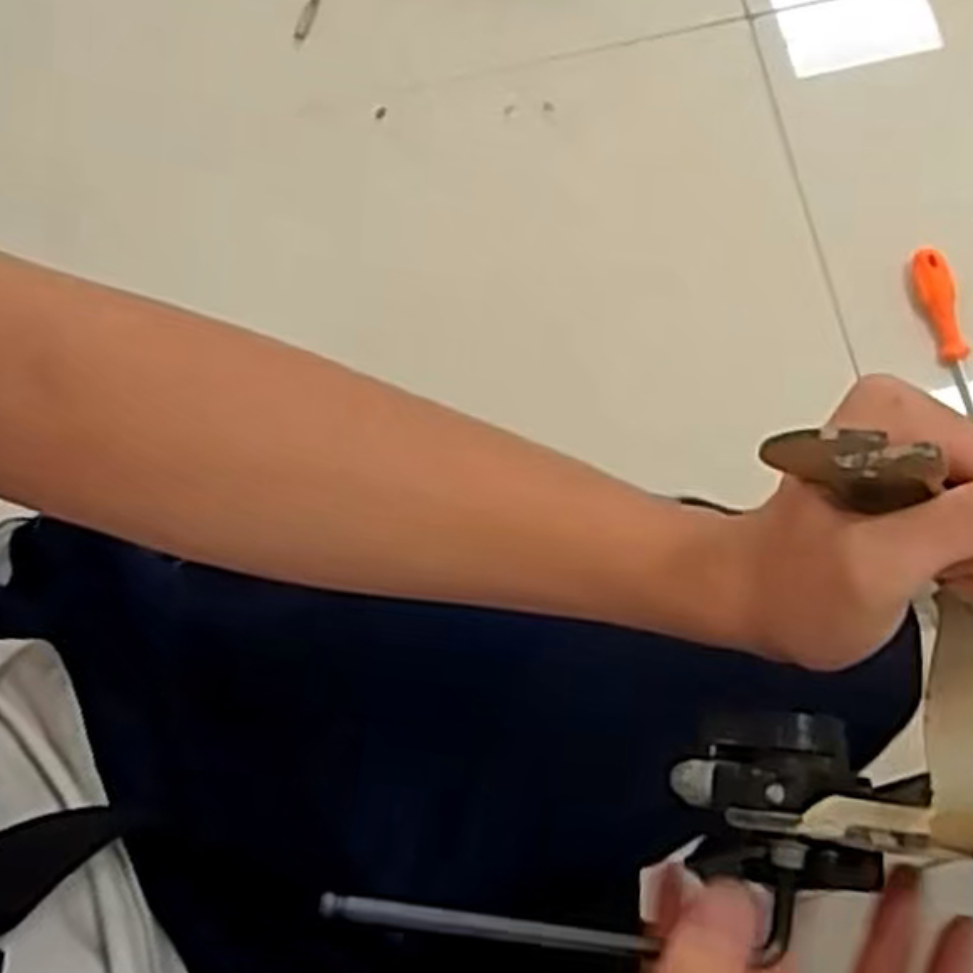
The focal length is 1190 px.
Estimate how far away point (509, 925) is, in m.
0.30
